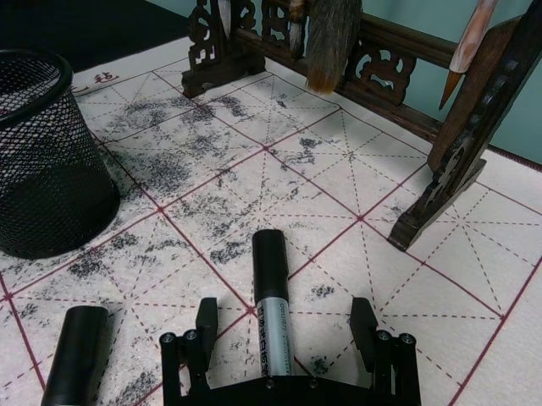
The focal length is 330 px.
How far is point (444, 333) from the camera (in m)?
0.178
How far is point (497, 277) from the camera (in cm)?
20.1
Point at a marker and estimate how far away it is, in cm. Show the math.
Pixel: (269, 261)
Opposite edges: (255, 303), (288, 301)
Span in the image = sqrt((288 - 255)^2 + (303 - 301)^2) = 33 px
True span: about 1.7 cm
Depth = focal length * true span / span in the image = 330 * 1.7 / 33 = 17.0 cm
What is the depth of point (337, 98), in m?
0.342
